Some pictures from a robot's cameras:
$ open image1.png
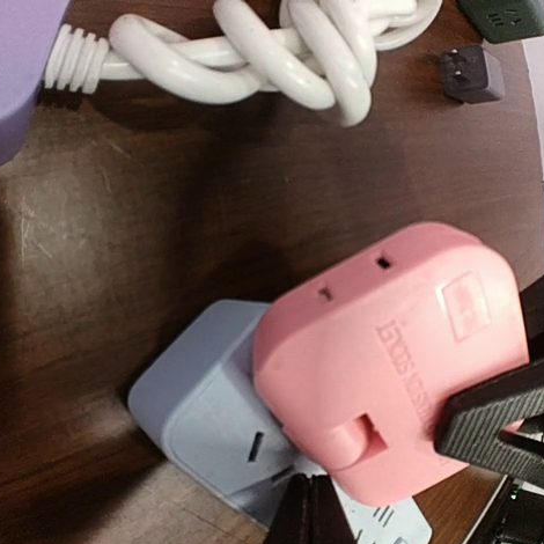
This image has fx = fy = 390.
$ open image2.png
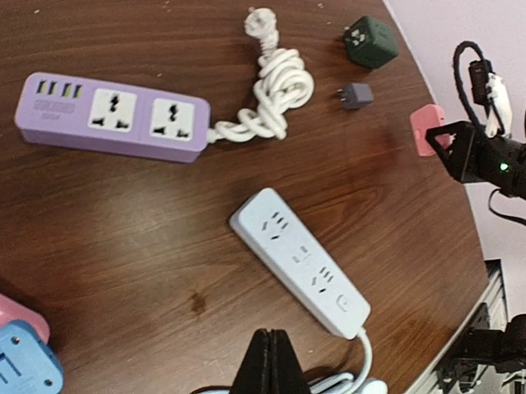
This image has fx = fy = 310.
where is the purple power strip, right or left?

left

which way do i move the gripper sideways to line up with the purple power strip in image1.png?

left

